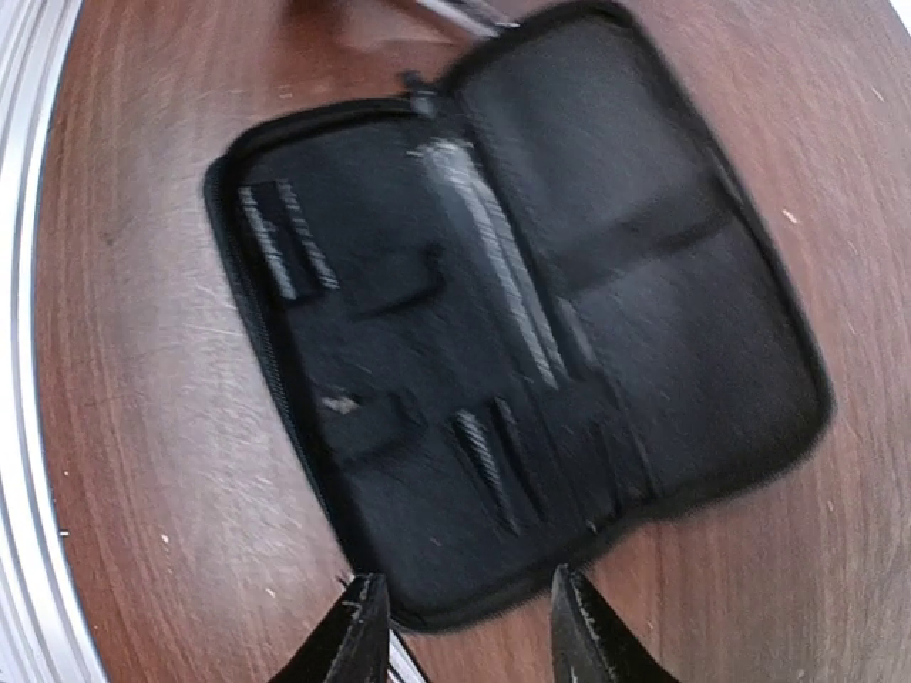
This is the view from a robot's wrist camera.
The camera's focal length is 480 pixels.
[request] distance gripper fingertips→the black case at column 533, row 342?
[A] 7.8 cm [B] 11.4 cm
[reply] [B] 11.4 cm
